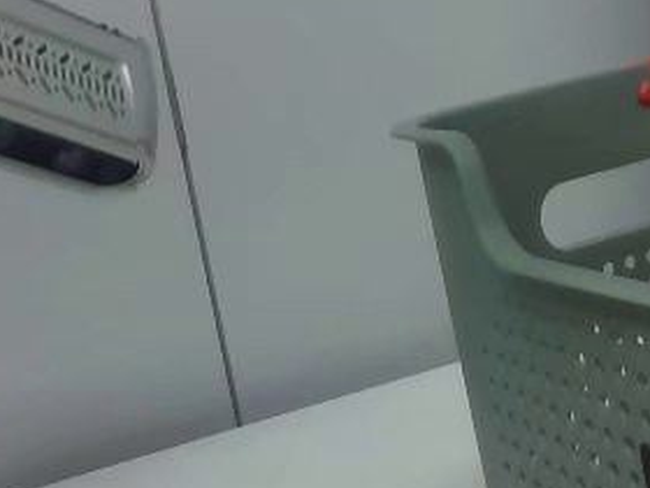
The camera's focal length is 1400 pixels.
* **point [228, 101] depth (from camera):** 0.864 m.
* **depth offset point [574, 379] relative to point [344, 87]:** -0.470 m.
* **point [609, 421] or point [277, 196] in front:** Point [609, 421].
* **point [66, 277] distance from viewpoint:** 0.844 m.
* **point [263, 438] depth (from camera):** 0.812 m.
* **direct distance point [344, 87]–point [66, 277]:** 0.211 m.
